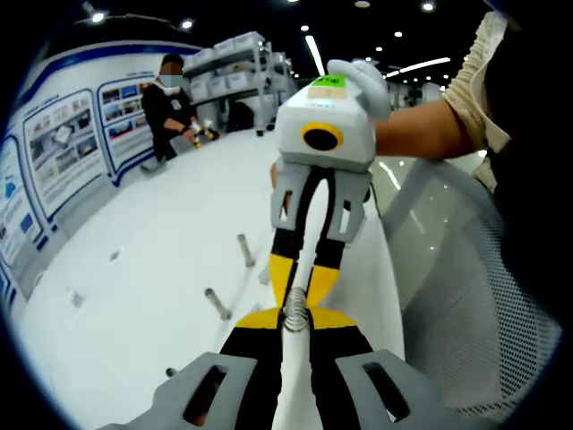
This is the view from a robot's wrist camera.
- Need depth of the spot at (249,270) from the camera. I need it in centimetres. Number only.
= 27.8
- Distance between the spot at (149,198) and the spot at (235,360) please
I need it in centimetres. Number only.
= 74.3
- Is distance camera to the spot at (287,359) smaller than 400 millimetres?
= yes
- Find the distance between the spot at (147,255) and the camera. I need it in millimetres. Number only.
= 318
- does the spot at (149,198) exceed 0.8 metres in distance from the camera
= no
